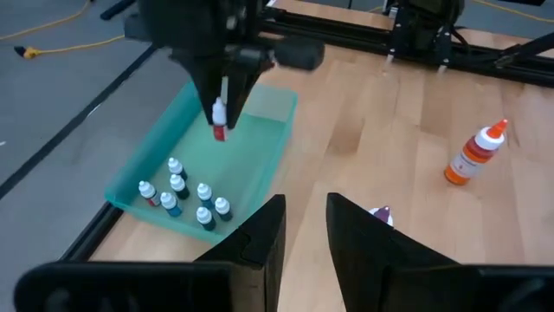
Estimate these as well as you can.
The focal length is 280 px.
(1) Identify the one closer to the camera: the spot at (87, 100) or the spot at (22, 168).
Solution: spot at (22, 168)
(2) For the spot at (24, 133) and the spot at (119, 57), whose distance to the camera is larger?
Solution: spot at (119, 57)
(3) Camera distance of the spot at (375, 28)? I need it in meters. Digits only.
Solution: 0.65
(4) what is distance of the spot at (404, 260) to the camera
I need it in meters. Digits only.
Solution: 0.06
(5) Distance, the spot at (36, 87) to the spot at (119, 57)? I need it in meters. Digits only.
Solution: 0.56
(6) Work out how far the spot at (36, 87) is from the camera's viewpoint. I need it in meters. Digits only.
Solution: 1.86
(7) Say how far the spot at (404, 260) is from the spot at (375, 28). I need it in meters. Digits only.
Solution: 0.70
